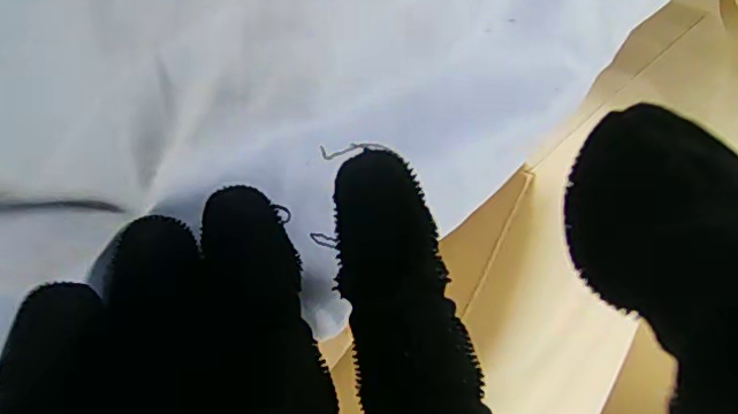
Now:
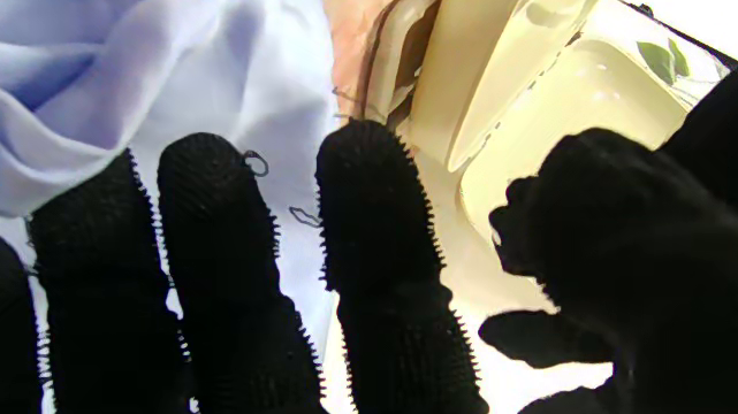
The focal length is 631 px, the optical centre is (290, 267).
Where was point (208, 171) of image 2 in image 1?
moved
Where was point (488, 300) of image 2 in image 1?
out of view
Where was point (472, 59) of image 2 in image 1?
out of view
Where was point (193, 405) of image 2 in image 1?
moved
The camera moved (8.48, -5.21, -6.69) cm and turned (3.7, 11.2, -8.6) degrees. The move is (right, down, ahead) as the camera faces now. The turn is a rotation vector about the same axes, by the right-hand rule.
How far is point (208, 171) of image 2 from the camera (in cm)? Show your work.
Match in image 1: it moved, so can't triangulate
Estimated depth: about 10.4 cm
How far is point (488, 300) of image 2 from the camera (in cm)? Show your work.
Match in image 1: out of view, so can't triangulate
Estimated depth: about 58.2 cm
